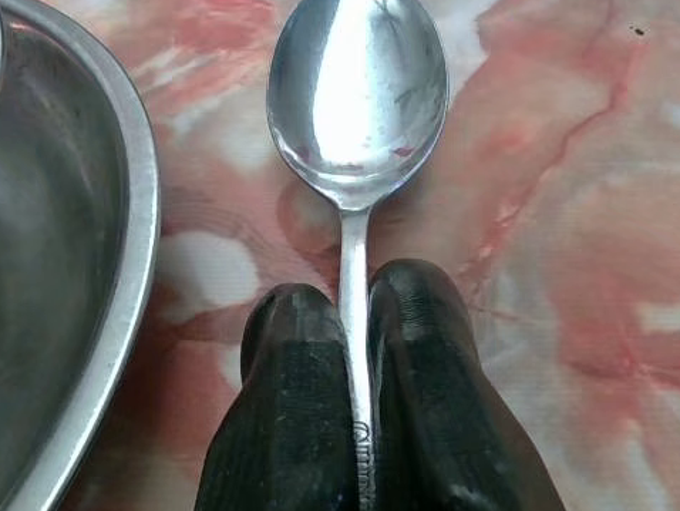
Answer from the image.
distance from point 630,261 to the steel spoon at 356,86 (millimeters)? A rough figure will do. Tell me briefly.
Answer: The distance is about 74 millimeters.
closer to camera: the steel spoon at 356,86 or point 110,383? Tell me briefly.
Answer: The closer one is point 110,383.
From this vantage point, how far off is point 356,469 (millimeters)? A rough figure will do. Tell me briefly.
Answer: 62 millimeters from the camera.
